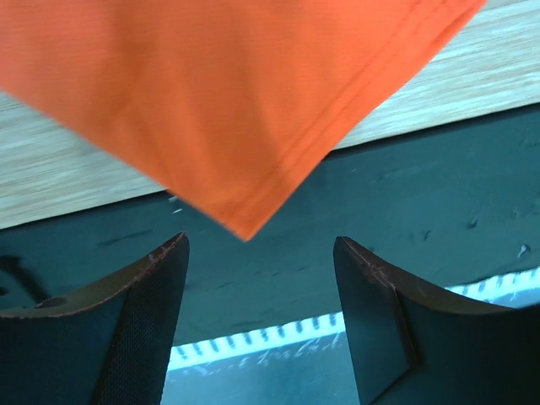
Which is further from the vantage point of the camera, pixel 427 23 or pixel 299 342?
pixel 299 342

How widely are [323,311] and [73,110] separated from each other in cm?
17.1

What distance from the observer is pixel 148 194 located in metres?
0.154

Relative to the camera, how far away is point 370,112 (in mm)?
145

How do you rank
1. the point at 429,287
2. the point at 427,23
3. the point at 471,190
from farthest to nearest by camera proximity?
the point at 471,190
the point at 427,23
the point at 429,287

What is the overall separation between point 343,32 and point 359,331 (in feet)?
0.361

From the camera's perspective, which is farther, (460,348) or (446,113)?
(446,113)

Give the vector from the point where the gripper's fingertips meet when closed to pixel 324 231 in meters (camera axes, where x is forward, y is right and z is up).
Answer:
(0.025, 0.031, 0.004)

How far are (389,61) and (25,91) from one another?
0.143 metres

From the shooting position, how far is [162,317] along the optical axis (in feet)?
0.362

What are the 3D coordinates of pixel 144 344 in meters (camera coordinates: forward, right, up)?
(0.094, -0.036, -0.040)

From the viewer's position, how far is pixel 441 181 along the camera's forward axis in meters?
0.167

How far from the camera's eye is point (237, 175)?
0.152 metres

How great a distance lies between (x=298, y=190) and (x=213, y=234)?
0.048 metres

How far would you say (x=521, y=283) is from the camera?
21.4cm

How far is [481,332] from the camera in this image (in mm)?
50

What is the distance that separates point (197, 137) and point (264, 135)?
0.029m

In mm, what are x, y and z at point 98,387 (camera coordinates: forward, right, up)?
(69, -37, -39)

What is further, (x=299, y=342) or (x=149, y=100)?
(x=299, y=342)

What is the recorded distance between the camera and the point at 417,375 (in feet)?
0.230

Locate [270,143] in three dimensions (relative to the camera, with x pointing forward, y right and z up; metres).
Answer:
(0.146, 0.000, 0.027)

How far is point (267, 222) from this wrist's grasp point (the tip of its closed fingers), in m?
0.021

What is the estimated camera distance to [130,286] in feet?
0.293

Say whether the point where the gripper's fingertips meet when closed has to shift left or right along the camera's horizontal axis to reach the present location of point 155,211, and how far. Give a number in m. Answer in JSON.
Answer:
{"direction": "left", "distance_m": 0.052}

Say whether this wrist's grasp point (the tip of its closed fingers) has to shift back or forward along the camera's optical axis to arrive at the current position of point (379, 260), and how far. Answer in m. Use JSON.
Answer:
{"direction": "back", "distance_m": 0.035}

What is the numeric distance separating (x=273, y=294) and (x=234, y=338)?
1.78 inches

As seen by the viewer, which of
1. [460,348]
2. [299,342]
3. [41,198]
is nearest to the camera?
[460,348]
